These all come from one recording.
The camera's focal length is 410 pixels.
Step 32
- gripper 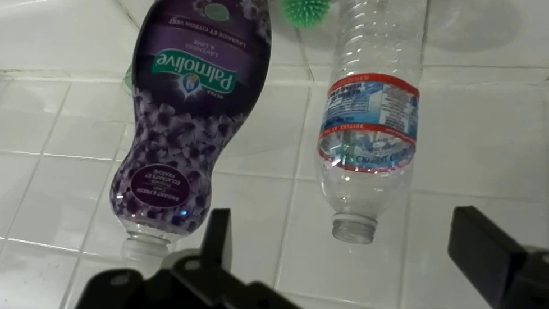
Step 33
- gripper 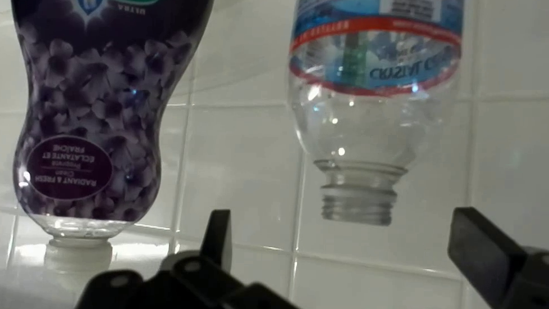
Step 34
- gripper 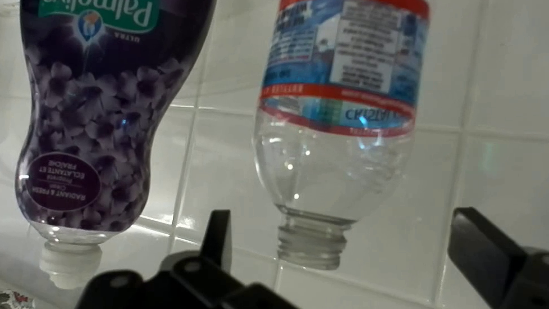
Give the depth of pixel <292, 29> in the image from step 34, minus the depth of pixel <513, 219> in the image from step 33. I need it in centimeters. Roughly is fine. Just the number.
-9
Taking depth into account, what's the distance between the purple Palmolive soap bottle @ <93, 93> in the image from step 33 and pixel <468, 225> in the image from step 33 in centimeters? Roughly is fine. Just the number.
16
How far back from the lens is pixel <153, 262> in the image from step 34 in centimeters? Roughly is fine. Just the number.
37
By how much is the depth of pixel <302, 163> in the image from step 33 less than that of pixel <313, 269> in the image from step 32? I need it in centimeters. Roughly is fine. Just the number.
7
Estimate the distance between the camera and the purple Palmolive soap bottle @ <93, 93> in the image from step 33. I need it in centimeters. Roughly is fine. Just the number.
19
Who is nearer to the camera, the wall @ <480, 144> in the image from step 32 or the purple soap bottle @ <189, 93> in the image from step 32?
purple soap bottle
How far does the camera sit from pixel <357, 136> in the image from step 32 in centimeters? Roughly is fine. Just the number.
25
